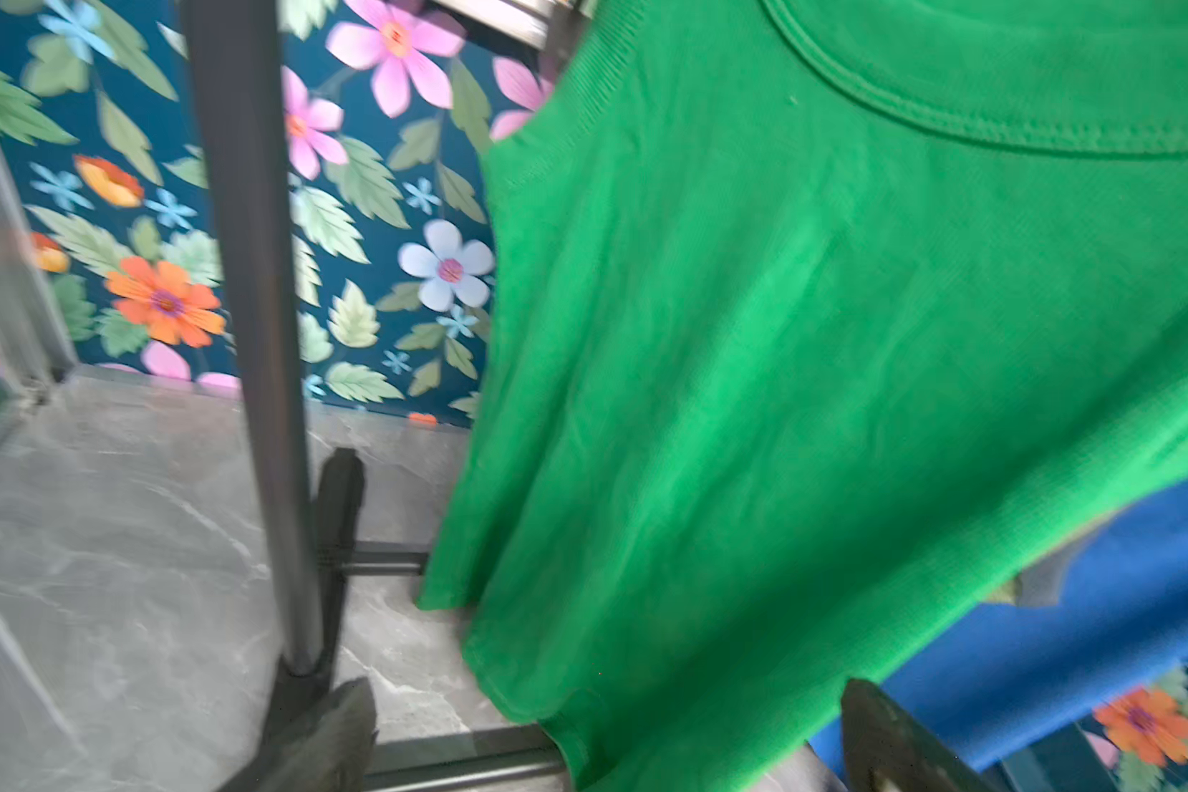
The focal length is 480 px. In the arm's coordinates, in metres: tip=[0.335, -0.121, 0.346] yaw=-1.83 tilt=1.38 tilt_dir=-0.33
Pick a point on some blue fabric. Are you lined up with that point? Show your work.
Blue fabric: at (1179, 562)
Going straight down, the gripper lands: below the image
Offset right in the image ≈ 0.339 m
Offset up in the image ≈ 0.125 m
Image right, in the arm's axes = (cos(yaw), sin(yaw)) = (cos(-1.83), sin(-1.83)) = (-0.256, -0.967)
Image up, in the arm's axes = (-sin(yaw), cos(yaw)) = (0.967, -0.256)
Move = offset right * image right + offset up * image up = 0.339 * (-0.256, -0.967) + 0.125 * (0.967, -0.256) = (0.034, -0.360) m
Goal = tip + move = (0.335, -0.121) + (0.034, -0.360) = (0.369, -0.481) m
Distance to move = sqrt(0.034^2 + (-0.360)^2) = 0.362 m
Lined up (within 0.02 m)? 0.362 >= 0.02, so no
